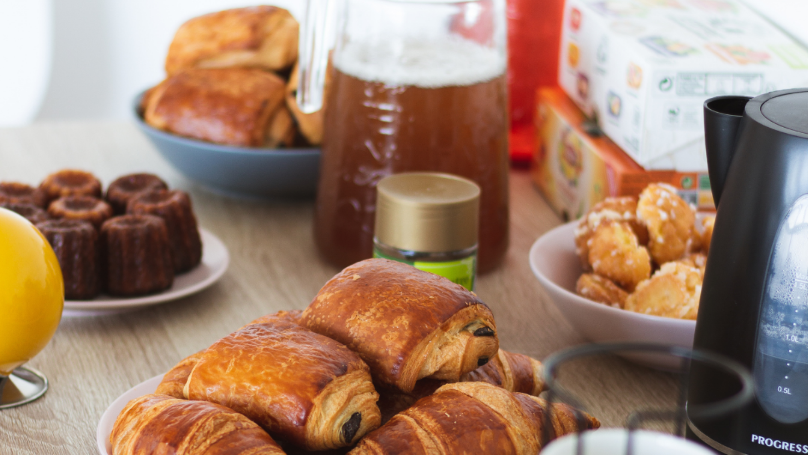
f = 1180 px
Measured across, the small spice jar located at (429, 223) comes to 6.7 centimeters.
